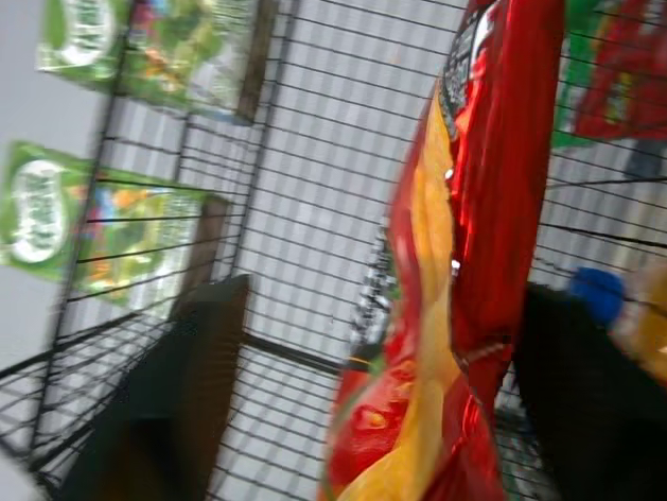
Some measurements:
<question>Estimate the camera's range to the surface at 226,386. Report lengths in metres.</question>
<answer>roughly 0.089 m</answer>
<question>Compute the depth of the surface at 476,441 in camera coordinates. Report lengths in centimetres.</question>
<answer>roughly 6.7 cm</answer>
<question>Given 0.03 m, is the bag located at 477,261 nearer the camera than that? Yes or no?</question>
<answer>no</answer>
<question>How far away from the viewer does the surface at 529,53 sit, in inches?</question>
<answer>roughly 2.8 in</answer>
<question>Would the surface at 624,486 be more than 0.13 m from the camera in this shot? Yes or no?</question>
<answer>no</answer>
